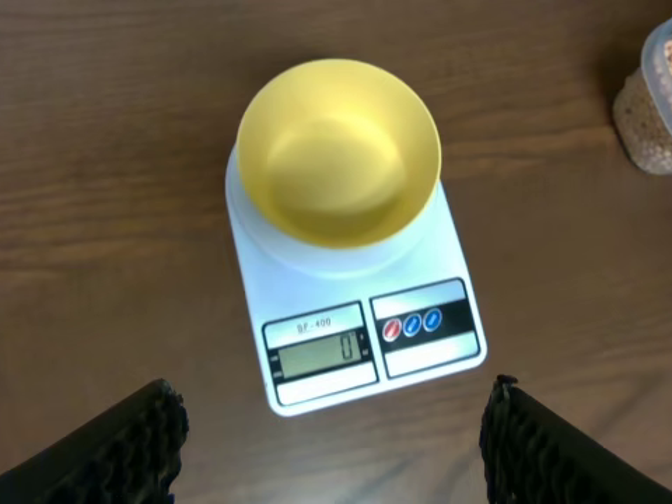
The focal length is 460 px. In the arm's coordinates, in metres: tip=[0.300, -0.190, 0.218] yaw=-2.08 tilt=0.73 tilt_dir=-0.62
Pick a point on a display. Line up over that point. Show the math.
Display: pixel (326, 352)
Going straight down, the gripper lands at: (304, 388)
Error right in the image ≈ 0.014 m
Error up in the image ≈ 0.023 m
Image right, in the arm's axes = (cos(yaw), sin(yaw)) = (cos(-2.08), sin(-2.08)) = (-0.487, -0.873)
Image up, in the arm's axes = (-sin(yaw), cos(yaw)) = (0.873, -0.487)
Move = error right × image right + error up × image up = 0.014 × (-0.487, -0.873) + 0.023 × (0.873, -0.487) = (0.013, -0.023) m
New position = tip + move = (0.300, -0.190) + (0.013, -0.023) = (0.313, -0.213) m
Length of the move = √(0.013² + (-0.023)²) = 0.026 m
Lined up before the move (within 0.02 m)? 0.026 ≥ 0.02, so no
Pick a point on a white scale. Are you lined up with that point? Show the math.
White scale: pixel (367, 328)
Going straight down, the gripper lands at: (304, 388)
Error right in the image ≈ 0.040 m
Error up in the image ≈ 0.039 m
Image right, in the arm's axes = (cos(yaw), sin(yaw)) = (cos(-2.08), sin(-2.08)) = (-0.487, -0.873)
Image up, in the arm's axes = (-sin(yaw), cos(yaw)) = (0.873, -0.487)
Move = error right × image right + error up × image up = 0.040 × (-0.487, -0.873) + 0.039 × (0.873, -0.487) = (0.015, -0.054) m
New position = tip + move = (0.300, -0.190) + (0.015, -0.054) = (0.315, -0.244) m
Length of the move = √(0.015² + (-0.054)²) = 0.056 m
Lined up (within 0.02 m)? 0.056 ≥ 0.02, so no
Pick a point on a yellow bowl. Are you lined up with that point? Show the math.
Yellow bowl: pixel (339, 142)
Going straight down, the gripper lands at: (304, 388)
Error right in the image ≈ 0.018 m
Error up in the image ≈ 0.160 m
Image right, in the arm's axes = (cos(yaw), sin(yaw)) = (cos(-2.08), sin(-2.08)) = (-0.487, -0.873)
Image up, in the arm's axes = (-sin(yaw), cos(yaw)) = (0.873, -0.487)
Move = error right × image right + error up × image up = 0.018 × (-0.487, -0.873) + 0.160 × (0.873, -0.487) = (0.131, -0.094) m
New position = tip + move = (0.300, -0.190) + (0.131, -0.094) = (0.431, -0.284) m
Length of the move = √(0.131² + (-0.094)²) = 0.161 m
Lined up (within 0.02 m)? 0.161 ≥ 0.02, so no
